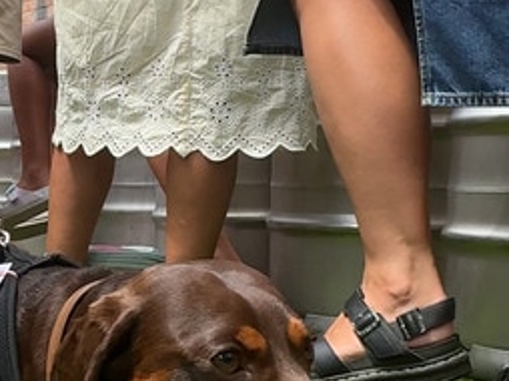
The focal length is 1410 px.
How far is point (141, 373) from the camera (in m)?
1.347
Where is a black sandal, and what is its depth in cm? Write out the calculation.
Location: (391, 353)
Edge pixels: (313, 367), (459, 339)
Size in the image = sqrt((459 - 313)^2 + (367 - 339)^2) = 149 px
Actual size: about 19.8 cm
Distance = focal length * actual size / size in the image = 1410 * 19.8 / 149 = 187.4 cm
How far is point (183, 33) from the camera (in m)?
2.081
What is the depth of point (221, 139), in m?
2.064
